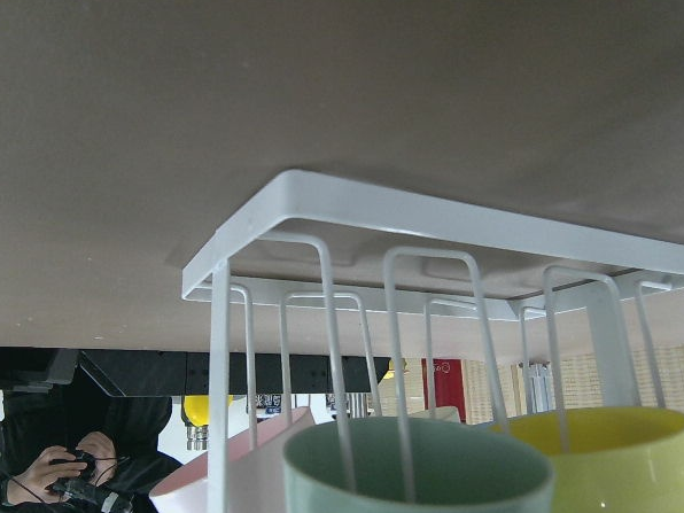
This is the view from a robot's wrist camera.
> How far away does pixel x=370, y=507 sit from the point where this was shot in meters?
0.118 m
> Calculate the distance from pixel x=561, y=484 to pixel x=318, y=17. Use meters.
0.147 m
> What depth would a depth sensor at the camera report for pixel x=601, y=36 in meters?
0.102 m
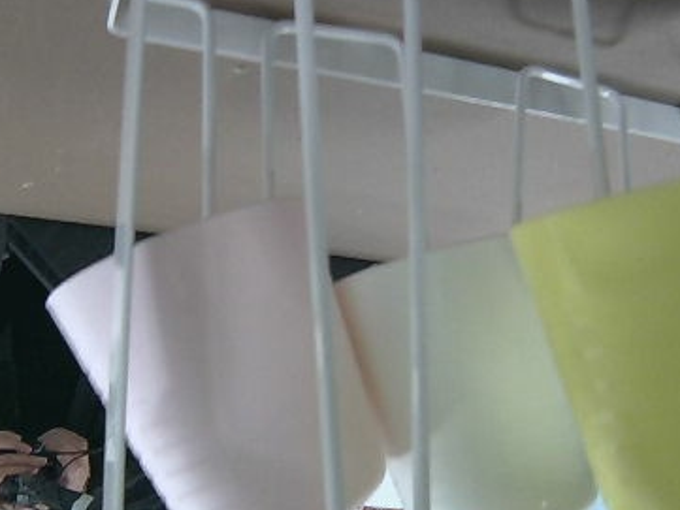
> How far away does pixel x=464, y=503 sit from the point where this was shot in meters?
0.237 m
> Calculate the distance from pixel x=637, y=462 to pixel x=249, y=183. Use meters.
0.340 m
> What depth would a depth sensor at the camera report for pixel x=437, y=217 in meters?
0.539 m
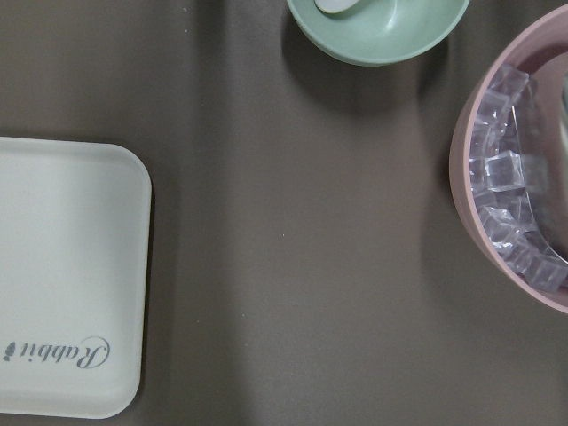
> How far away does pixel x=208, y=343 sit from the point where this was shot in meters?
0.342 m
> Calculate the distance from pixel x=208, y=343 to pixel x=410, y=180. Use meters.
0.216 m
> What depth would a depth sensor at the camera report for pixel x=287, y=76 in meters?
0.335 m
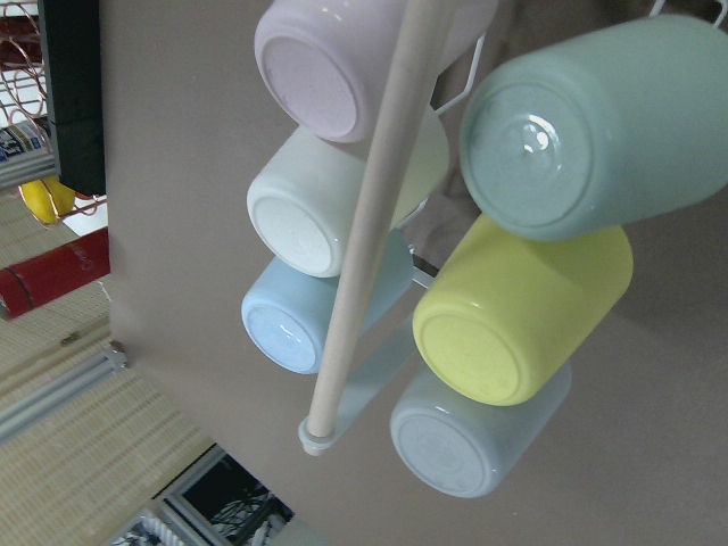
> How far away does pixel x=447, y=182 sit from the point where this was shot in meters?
0.364 m
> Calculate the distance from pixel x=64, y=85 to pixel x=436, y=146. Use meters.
0.437 m
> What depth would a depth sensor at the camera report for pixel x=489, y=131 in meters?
0.168 m
